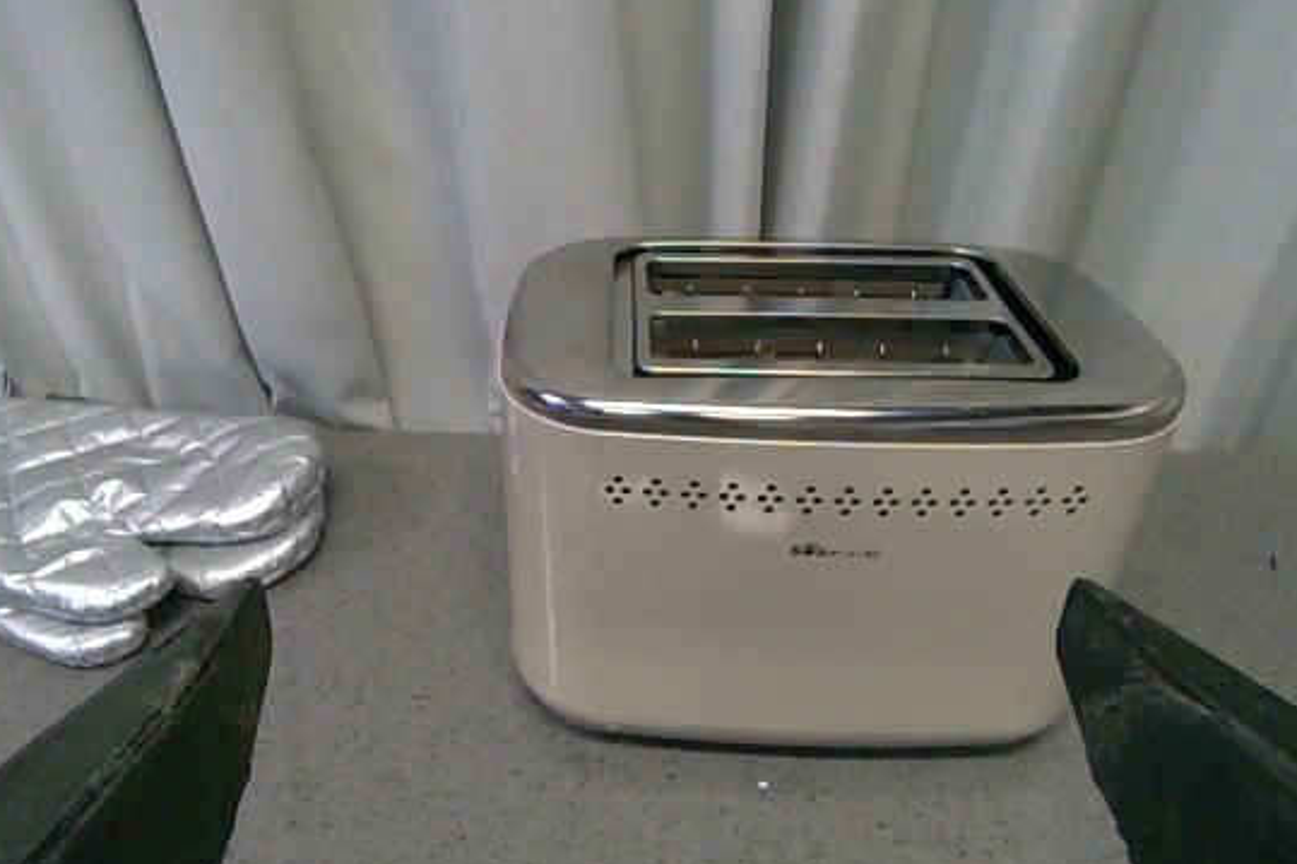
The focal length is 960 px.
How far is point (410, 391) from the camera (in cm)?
63.2
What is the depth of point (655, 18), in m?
0.506
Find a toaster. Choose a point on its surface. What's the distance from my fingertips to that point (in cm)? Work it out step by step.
Where the fingertips would meet: pixel (641, 604), depth ≈ 10.0 cm
Toaster: pixel (819, 475), depth ≈ 32.5 cm
Ahead = object depth − fingertip depth = 32.5 − 10.0 = 22.5 cm
Right of the fingertips ≈ 7.8 cm
Down from the fingertips ≈ 0.7 cm
Total distance = √(ahead² + right² + down²) = √(22.5² + 7.8² + 0.7²) = 23.8 cm
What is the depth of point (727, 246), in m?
0.432
